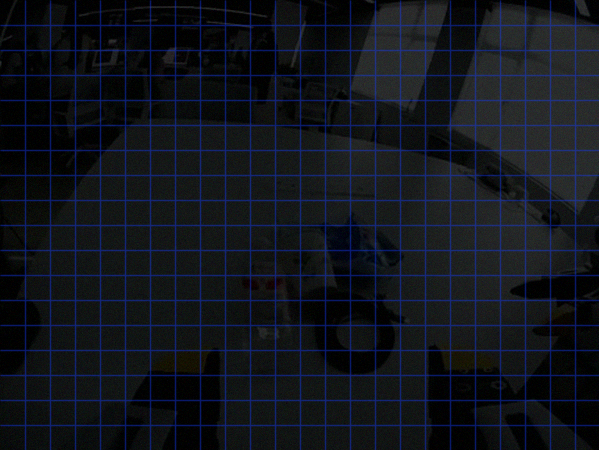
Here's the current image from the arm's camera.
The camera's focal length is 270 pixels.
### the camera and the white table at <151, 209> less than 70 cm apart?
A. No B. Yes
B

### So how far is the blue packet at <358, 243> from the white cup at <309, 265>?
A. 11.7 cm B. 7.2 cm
A

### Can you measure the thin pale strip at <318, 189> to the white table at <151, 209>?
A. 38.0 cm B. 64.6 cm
A

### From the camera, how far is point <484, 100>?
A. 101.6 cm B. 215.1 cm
B

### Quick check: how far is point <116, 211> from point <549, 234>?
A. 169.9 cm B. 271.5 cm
A

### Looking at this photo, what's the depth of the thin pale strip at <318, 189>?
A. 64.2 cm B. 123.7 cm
A

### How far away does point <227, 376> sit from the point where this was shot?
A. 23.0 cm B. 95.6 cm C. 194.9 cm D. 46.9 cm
A

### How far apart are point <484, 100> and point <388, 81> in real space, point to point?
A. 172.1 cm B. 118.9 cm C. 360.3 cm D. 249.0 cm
A

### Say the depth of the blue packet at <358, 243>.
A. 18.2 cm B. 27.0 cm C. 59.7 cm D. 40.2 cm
D

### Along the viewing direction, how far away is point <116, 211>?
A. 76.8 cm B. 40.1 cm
B

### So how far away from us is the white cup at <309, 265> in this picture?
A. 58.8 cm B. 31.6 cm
B

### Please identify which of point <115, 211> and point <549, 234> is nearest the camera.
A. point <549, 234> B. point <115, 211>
B

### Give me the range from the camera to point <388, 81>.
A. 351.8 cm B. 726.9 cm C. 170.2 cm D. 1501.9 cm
A

